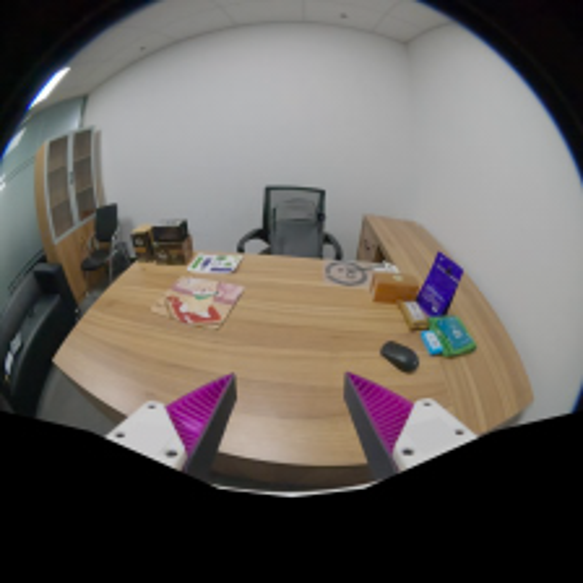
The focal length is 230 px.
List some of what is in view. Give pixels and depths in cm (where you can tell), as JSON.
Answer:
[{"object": "black office chair", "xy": [295, 219], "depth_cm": 140.8}, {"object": "wooden desk", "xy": [274, 334], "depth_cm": 58.5}, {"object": "small black mouse", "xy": [399, 355], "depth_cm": 49.8}, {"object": "purple box", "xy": [438, 274], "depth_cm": 61.9}, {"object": "shelf", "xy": [74, 196]}, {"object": "pinkish booklet", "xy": [201, 305], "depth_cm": 65.2}]

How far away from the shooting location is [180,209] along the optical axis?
191.9 cm

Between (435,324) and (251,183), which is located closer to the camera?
(435,324)

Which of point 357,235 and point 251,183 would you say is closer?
point 251,183

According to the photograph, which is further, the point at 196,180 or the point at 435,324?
the point at 196,180

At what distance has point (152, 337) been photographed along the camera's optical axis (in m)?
0.539

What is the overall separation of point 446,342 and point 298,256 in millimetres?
1025

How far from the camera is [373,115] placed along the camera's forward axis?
50.47 inches

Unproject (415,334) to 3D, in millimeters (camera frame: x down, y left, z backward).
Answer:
(128, -361, -589)

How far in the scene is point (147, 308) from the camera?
62.7 centimetres

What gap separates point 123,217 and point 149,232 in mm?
1887

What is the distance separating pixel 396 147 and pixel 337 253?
1.090m

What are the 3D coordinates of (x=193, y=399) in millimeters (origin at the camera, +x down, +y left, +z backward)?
(64, 58, -114)

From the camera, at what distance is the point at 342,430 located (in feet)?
1.240

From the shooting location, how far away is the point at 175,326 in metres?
0.579

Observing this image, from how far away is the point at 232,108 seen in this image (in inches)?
52.98

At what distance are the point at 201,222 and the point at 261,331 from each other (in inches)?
69.84

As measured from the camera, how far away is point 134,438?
6.1cm
